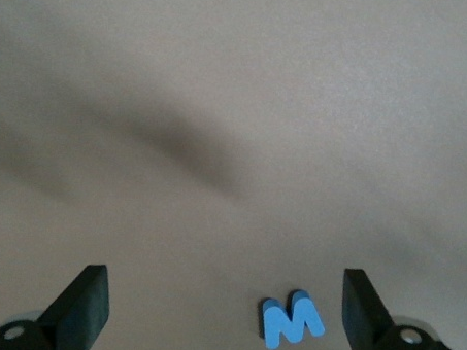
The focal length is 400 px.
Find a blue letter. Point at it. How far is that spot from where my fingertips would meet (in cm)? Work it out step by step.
Where the fingertips would meet: pixel (226, 288), depth: about 16.4 cm
Blue letter: pixel (276, 322), depth: about 24.4 cm
Ahead = object depth - fingertip depth = 24.4 - 16.4 = 8.0 cm
Right of the fingertips: about 2.6 cm
Down from the fingertips: about 5.2 cm
Straight-line distance = sqrt(ahead^2 + right^2 + down^2) = sqrt(8.0^2 + 2.6^2 + 5.2^2) = 9.9 cm
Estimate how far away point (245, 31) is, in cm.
20.3
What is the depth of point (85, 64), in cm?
19.8
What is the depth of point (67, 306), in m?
0.119
